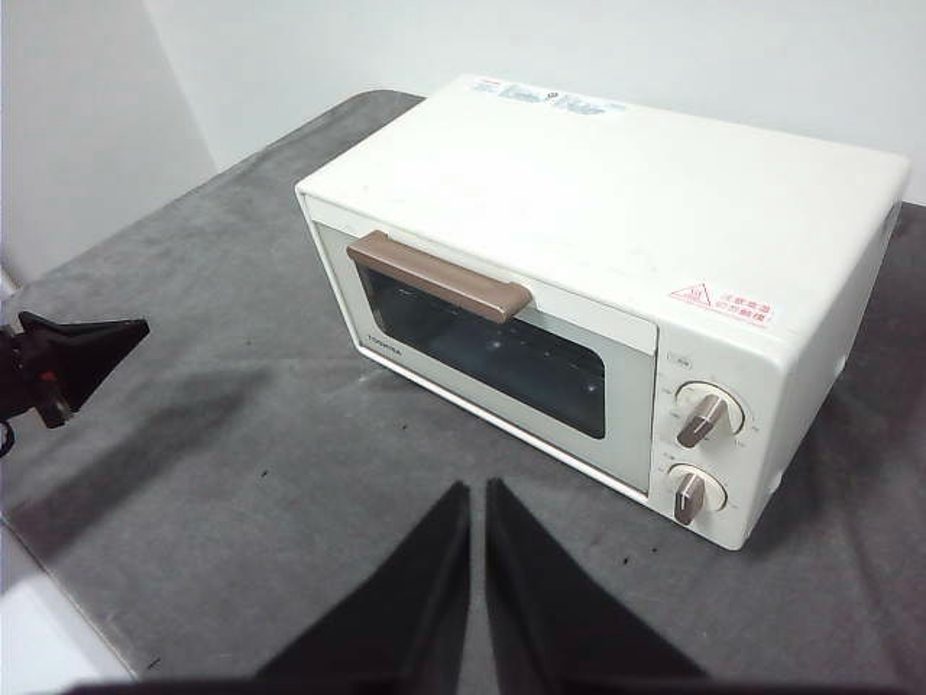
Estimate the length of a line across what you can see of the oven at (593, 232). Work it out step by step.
Physical size ≈ 26.8 cm
Edge pixels: (492, 423), (657, 111)
Size in pixels = sqrt((657 - 492)^2 + (423 - 111)^2) = 353 px
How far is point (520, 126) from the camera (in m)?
0.500
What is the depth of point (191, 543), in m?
0.513
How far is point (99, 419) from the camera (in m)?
0.625
